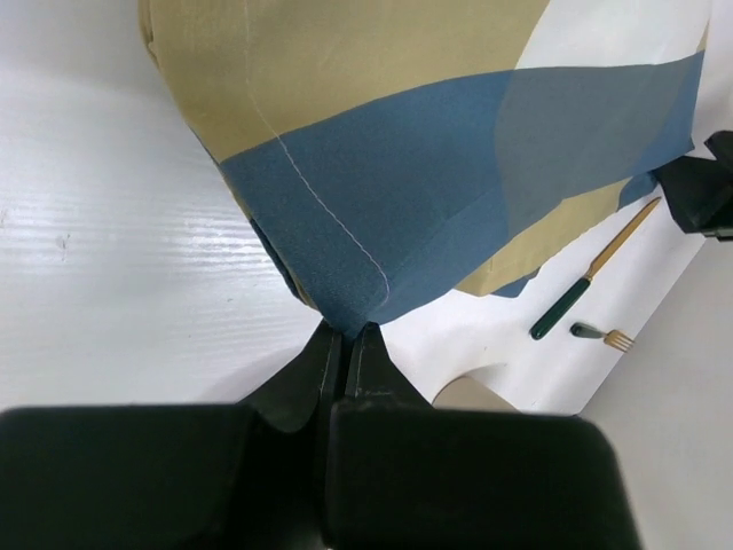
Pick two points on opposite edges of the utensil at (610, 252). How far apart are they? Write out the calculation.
Real size ≈ 19.4 cm
Edge pixels: (533, 337), (660, 199)
Size in the image = √((660 - 533)² + (337 - 199)²) = 188 px
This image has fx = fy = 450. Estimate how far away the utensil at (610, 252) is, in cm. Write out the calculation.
Depth = focal length · real size / size in the image = 450 · 19.4 / 188 = 46.4 cm
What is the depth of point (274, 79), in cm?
16.9
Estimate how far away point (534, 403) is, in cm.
60.8
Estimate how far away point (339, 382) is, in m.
0.102
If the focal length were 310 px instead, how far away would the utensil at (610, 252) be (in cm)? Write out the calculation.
Depth = focal length · real size / size in the image = 310 · 19.4 / 188 = 32.0 cm
